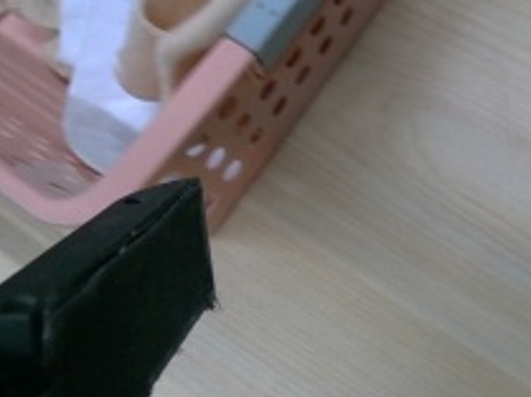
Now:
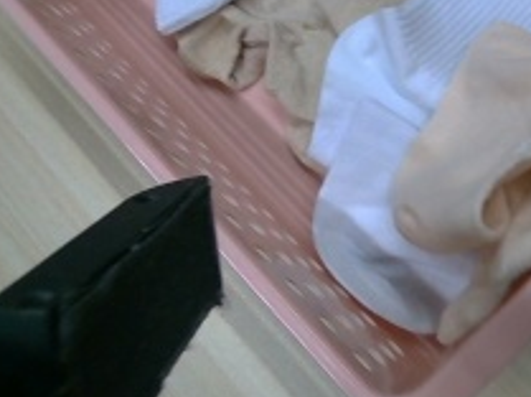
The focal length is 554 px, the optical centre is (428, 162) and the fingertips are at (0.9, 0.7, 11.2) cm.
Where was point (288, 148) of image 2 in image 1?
[46, 66]
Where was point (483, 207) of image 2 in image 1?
[145, 4]
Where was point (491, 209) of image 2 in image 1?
[160, 10]
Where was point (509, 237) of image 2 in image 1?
[176, 30]
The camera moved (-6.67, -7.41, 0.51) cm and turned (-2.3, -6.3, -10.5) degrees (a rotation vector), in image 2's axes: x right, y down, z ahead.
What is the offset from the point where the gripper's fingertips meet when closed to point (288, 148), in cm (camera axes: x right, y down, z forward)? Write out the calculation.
Same point in image 1: (46, 66)
Lens distortion: small
With the camera's turn undone = (46, 66) rotated by (2.3, 6.3, 10.5) degrees = (150, -9)
Shift in y = -9 - 148 = -157 px
Pixels from centre = -9 - 162 = -171 px
Depth = (focal length * move down - pixels from centre * move ahead) / shift = (554 * (-7.41) - (-171) * 0.51) / (-157) = (-4105.14 - (-87.21)) / (-157) = -4017.93 / (-157) = 25.6 cm
Right of the camera = (x - centre x) * depth / focal length = (288 - 428) * 25.6 / 554 = -6.5 cm
Down from the camera = (y - centre y) * depth / focal length = (148 - 162) * 25.6 / 554 = -0.6 cm
Offset = (right, down, depth) - fingertips = (-6.5, -0.6, 25.6) - (0.9, 0.7, 11.2) = (-7.4, -1.3, 14.4) cm
Between the fingers? no
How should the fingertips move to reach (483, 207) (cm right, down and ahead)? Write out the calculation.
Same point in image 1: (145, 4)
Lens distortion: small
With the camera's turn undone = (145, 4) rotated by (2.3, 6.3, 10.5) degrees = (248, -55)
Shift in y = -55 - 207 = -262 px
Pixels from centre = -55 - 162 = -217 px
Depth = (focal length * move down - pixels from centre * move ahead) / shift = (554 * (-7.41) - (-217) * 0.51) / (-262) = (-4105.14 - (-110.67)) / (-262) = -3994.47 / (-262) = 15.2 cm
Right of the camera = (x - centre x) * depth / focal length = (483 - 428) * 15.2 / 554 = 1.5 cm
Down from the camera = (y - centre y) * depth / focal length = (207 - 162) * 15.2 / 554 = 1.2 cm
Offset = (right, down, depth) - fingertips = (1.5, 1.2, 15.2) - (0.9, 0.7, 11.2) = (0.6, 0.5, 4.0) cm
Between the fingers? no
